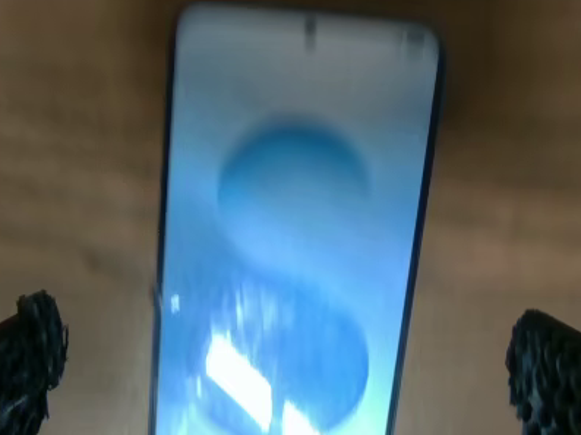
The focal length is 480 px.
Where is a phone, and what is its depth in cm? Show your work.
Location: (306, 91)
Edges: (162, 217), (418, 237)
Size in pixels = sqrt((418 - 162)^2 + (237 - 217)^2) = 257 px
Actual size: about 7.3 cm
Depth = focal length * actual size / size in pixels = 480 * 7.3 / 257 = 13.6 cm
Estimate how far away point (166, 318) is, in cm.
13.8
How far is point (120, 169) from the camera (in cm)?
14.1
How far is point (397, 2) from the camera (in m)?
0.14
